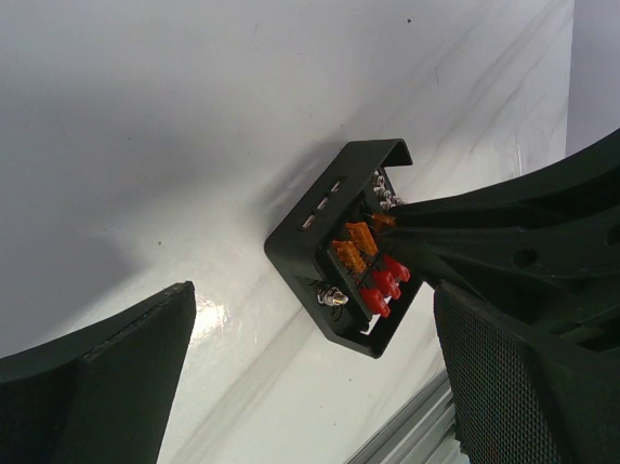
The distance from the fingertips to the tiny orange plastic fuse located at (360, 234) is 61 millimeters.
